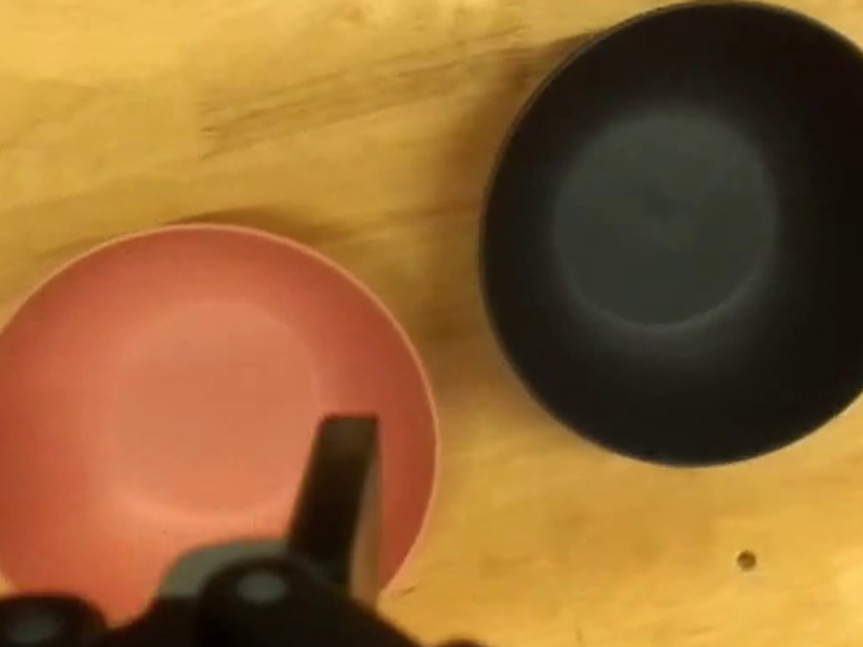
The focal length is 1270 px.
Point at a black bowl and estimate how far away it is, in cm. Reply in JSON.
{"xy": [710, 206], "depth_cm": 51.6}
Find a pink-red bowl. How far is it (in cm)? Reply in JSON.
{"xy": [195, 340], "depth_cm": 51.2}
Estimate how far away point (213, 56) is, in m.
0.49
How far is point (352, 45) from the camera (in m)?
0.49
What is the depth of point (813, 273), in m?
0.51
